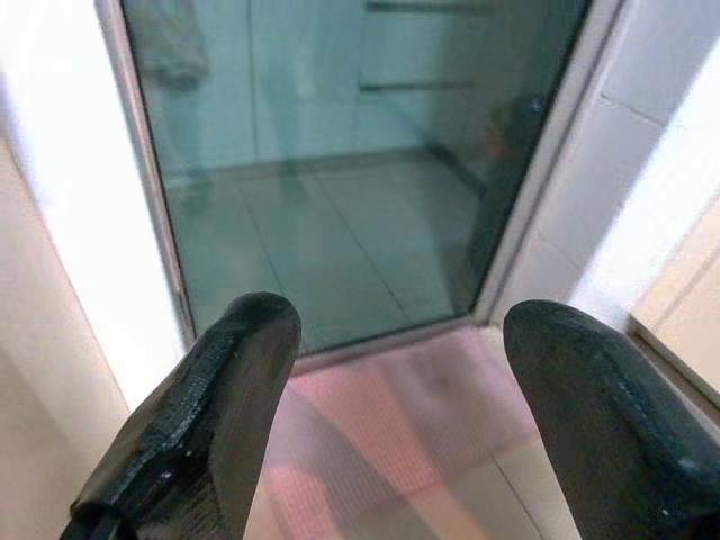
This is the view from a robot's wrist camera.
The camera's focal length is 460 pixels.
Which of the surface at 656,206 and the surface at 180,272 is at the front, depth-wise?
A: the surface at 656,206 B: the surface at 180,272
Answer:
B: the surface at 180,272
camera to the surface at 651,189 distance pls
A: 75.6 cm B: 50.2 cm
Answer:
A: 75.6 cm
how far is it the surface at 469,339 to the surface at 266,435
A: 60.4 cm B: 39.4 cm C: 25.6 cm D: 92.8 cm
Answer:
D: 92.8 cm
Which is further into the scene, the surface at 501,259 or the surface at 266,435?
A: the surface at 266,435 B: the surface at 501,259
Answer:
B: the surface at 501,259
